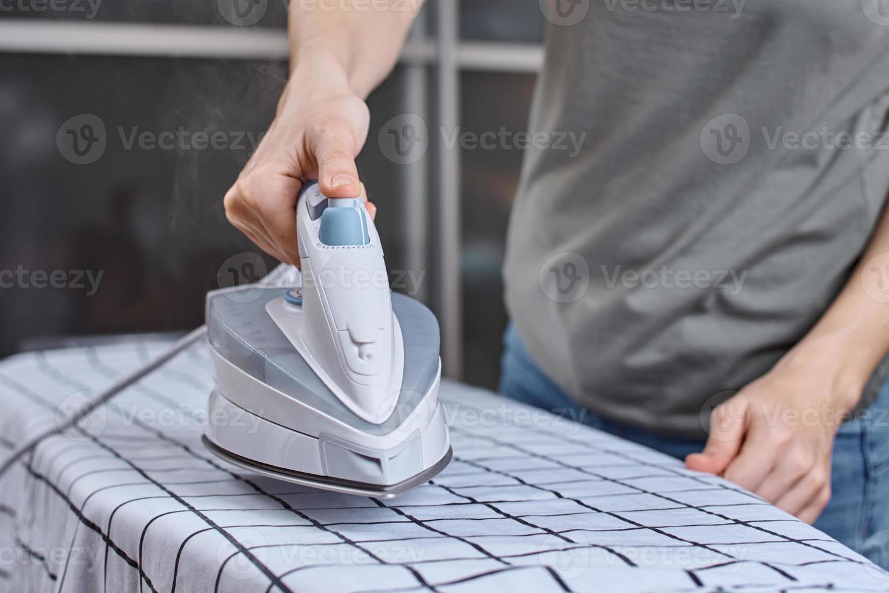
Ignore everything else; how wide is the white steam iron? In reality, the white steam iron is 0.136 meters wide.
